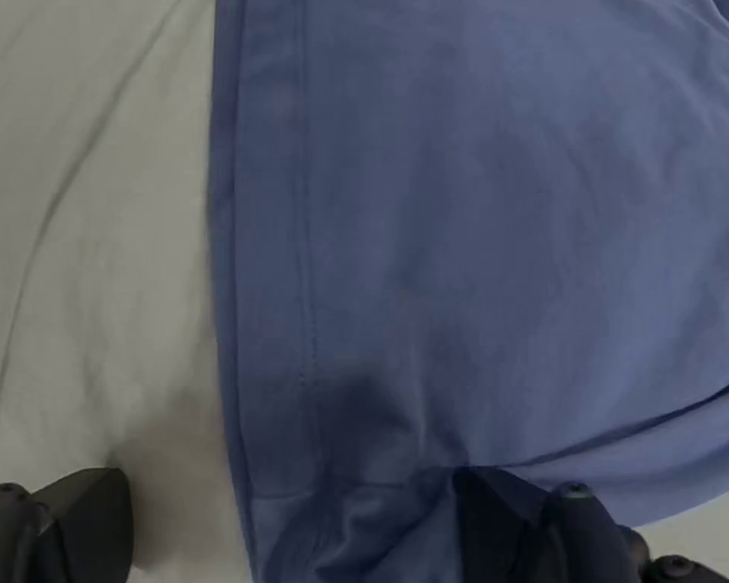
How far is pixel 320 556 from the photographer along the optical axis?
0.391 ft

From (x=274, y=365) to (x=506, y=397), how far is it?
0.259 ft

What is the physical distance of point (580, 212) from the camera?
0.515ft

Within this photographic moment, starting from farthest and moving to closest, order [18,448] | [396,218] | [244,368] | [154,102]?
[396,218], [244,368], [154,102], [18,448]

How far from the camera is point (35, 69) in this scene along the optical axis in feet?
0.297

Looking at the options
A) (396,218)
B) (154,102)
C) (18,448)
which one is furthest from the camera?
(396,218)

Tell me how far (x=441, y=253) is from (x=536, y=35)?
11.8cm

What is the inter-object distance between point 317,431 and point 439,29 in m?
0.156

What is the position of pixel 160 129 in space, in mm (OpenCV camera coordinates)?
(-52, -43, 97)

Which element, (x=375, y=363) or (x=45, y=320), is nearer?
(x=45, y=320)

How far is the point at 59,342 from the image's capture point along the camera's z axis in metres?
0.084

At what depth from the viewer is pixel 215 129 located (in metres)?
0.101

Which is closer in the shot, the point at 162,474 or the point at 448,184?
the point at 162,474

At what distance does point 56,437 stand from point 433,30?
0.187 meters

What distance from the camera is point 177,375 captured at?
0.087 meters

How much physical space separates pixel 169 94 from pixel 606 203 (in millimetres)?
160

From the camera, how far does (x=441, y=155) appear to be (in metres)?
0.150

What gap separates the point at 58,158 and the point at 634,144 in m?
0.216

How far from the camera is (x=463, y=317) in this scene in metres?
0.144

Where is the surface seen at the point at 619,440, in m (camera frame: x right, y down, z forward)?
(0.104, 0.058, 0.149)

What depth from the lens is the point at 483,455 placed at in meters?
0.136

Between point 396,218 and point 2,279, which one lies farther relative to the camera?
point 396,218

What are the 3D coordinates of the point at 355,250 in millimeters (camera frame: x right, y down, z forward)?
(-3, -13, 139)
